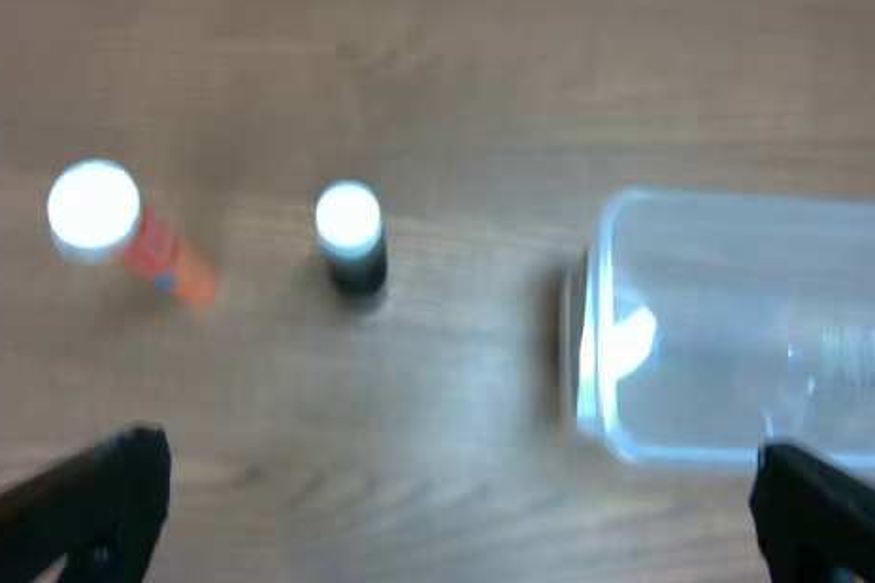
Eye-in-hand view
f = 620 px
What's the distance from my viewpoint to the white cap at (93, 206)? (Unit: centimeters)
The depth is 24.7cm.
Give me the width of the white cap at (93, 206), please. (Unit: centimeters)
That'd be about 3.5cm.
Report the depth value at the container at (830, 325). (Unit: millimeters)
I'd say 402mm.
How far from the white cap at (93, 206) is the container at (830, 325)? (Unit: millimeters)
It comes to 429mm.
